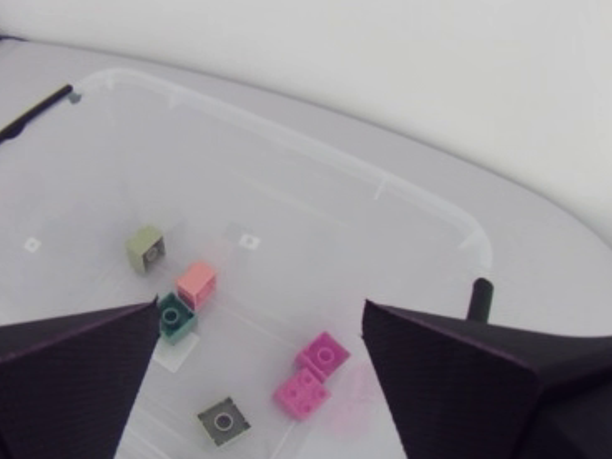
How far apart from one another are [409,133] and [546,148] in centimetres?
21.5

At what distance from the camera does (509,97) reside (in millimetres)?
438

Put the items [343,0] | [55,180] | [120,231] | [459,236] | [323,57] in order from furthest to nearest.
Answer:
1. [323,57]
2. [343,0]
3. [120,231]
4. [55,180]
5. [459,236]

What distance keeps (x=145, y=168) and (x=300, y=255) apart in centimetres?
13.8

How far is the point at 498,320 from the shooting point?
36.5 cm

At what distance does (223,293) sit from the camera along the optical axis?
0.33m

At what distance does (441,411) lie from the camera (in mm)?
70

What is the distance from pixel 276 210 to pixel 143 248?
142 mm

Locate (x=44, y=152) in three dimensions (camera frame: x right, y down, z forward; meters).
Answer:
(-0.172, -0.050, 0.203)

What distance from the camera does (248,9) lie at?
455 mm

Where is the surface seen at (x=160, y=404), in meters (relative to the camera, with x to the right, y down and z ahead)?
(-0.111, 0.141, 0.261)

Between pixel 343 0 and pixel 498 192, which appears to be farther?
pixel 498 192

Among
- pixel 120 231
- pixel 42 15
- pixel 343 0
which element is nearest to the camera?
pixel 120 231

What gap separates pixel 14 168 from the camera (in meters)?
0.18

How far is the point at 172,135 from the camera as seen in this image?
241 millimetres

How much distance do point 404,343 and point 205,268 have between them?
24.6 centimetres

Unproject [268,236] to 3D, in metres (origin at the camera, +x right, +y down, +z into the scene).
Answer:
(-0.026, 0.005, 0.264)

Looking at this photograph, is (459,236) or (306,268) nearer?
(459,236)

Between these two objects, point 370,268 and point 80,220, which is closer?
point 370,268

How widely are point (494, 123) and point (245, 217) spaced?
404mm

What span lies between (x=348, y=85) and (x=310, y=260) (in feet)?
1.11

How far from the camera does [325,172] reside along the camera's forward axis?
211 millimetres

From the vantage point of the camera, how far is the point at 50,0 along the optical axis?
1.627 ft
